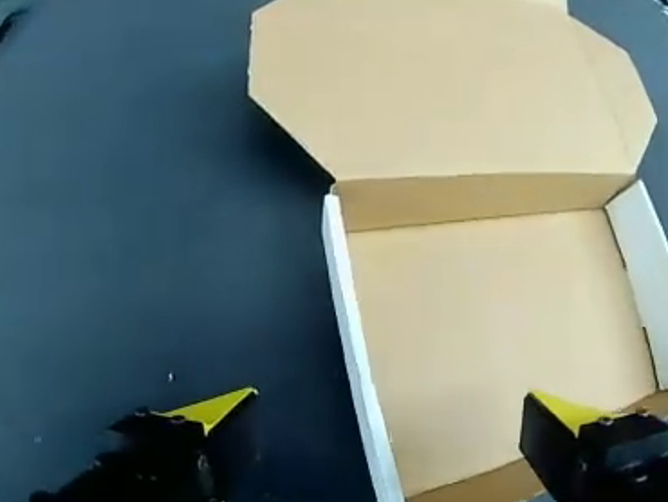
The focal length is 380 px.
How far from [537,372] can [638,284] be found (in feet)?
0.33

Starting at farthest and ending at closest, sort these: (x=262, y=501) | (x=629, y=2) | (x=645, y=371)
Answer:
(x=629, y=2) → (x=645, y=371) → (x=262, y=501)

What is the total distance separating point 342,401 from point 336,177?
9.9cm

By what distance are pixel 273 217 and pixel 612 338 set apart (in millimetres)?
210

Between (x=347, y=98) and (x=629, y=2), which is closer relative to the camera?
(x=347, y=98)

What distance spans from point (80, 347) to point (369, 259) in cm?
16.0

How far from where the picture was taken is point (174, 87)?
22.0cm

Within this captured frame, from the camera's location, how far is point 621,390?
0.17m

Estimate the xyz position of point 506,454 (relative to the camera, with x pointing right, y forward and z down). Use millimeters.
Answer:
(83, 157, 103)

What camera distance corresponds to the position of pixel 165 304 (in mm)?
174

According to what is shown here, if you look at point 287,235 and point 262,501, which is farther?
point 287,235

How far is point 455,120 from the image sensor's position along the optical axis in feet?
0.55

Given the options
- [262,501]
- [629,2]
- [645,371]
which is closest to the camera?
[262,501]

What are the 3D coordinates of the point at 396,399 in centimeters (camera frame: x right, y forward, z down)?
(2.7, 16.5, 6.9)

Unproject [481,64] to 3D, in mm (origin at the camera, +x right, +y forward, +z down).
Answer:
(75, 174, -101)

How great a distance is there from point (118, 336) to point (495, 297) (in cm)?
19.5

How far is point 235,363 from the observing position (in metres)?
0.17

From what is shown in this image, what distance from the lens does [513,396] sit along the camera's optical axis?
6.60 inches

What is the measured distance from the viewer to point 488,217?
20.0cm

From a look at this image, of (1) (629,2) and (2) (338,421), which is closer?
(2) (338,421)

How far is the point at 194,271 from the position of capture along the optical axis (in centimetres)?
18.1

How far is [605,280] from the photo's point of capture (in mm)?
194

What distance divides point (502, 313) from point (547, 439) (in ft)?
0.37
